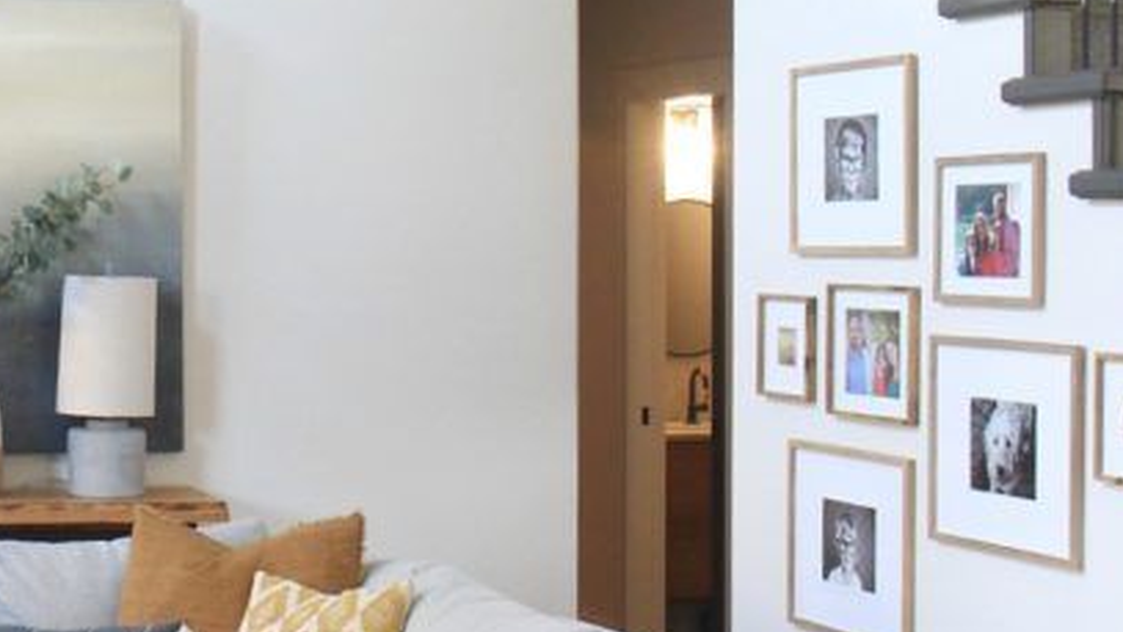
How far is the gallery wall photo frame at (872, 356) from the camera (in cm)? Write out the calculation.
Endpoints: (871, 287), (872, 421)
True size: about 28.3 cm
Apparent size = sqrt((872 - 871)^2 + (421 - 287)^2) = 134 px
Focal length: about 2720 px
Distance = focal length * true size / apparent size = 2720 * 28.3 / 134 = 574.4 cm
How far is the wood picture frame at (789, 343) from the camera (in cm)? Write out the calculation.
Endpoints: (788, 295), (787, 404)
True size: about 24.5 cm
Apparent size = sqrt((788 - 787)^2 + (404 - 295)^2) = 109 px
Distance = focal length * true size / apparent size = 2720 * 24.5 / 109 = 611.4 cm
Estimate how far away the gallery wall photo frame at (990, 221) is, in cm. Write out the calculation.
Endpoints: (989, 154), (989, 306)
True size: about 29.5 cm
Apparent size = 306 - 154 = 152 px
Distance = focal length * true size / apparent size = 2720 * 29.5 / 152 = 527.9 cm
